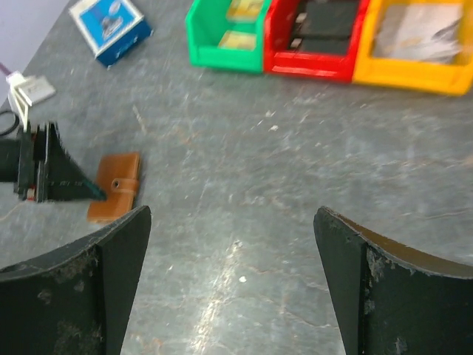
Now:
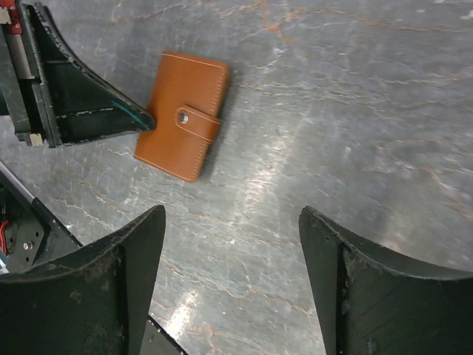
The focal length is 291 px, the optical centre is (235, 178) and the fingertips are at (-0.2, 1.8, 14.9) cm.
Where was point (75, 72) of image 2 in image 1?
[65, 160]
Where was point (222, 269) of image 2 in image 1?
[165, 290]
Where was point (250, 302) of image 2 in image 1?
[185, 308]
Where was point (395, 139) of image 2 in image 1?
[252, 185]
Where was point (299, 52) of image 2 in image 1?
[200, 151]
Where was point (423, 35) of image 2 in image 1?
[255, 137]
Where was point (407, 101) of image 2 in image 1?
[255, 167]
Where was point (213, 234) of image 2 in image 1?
[158, 266]
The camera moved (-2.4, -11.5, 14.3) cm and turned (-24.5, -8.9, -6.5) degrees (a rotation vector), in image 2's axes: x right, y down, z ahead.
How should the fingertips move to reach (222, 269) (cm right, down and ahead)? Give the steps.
Match in image 1: (165, 290)
Lens distortion: small
Corrected for the turn = (165, 290) rotated by (24.5, 8.9, 6.5) degrees = (210, 154)
Parallax in y = 154 - 269 = -115 px
Pixels from centre = 154 - 178 = -24 px
Depth = (focal length · move down - pixels from centre · move ahead) / parallax = (291 · (-11.5) - (-24) · 14.3) / (-115) = (-3346.5 - (-343.2)) / (-115) = -3003.3 / (-115) = 26.1 cm
Right of the camera = (x - centre x) · depth / focal length = (222 - 235) · 26.1 / 291 = -1.2 cm
Down from the camera = (y - centre y) · depth / focal length = (269 - 178) · 26.1 / 291 = 8.2 cm
Offset = (right, down, depth) - fingertips = (-1.2, 8.2, 26.1) - (-0.2, 1.8, 14.9) = (-1.0, 6.4, 11.2) cm
Would the fingertips close on that exact spot? no
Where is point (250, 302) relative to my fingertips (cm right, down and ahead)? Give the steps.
Match in image 1: (185, 308)
Lens distortion: small
Corrected for the turn = (185, 308) rotated by (24.5, 8.9, 6.5) degrees = (227, 172)
Parallax in y = 172 - 302 = -130 px
Pixels from centre = 172 - 178 = -6 px
Depth = (focal length · move down - pixels from centre · move ahead) / parallax = (291 · (-11.5) - (-6) · 14.3) / (-130) = (-3346.5 - (-85.8)) / (-130) = -3260.7 / (-130) = 25.1 cm
Right of the camera = (x - centre x) · depth / focal length = (250 - 235) · 25.1 / 291 = 1.3 cm
Down from the camera = (y - centre y) · depth / focal length = (302 - 178) · 25.1 / 291 = 10.7 cm
Offset = (right, down, depth) - fingertips = (1.3, 10.7, 25.1) - (-0.2, 1.8, 14.9) = (1.5, 8.9, 10.2) cm
Would the fingertips close on that exact spot? no
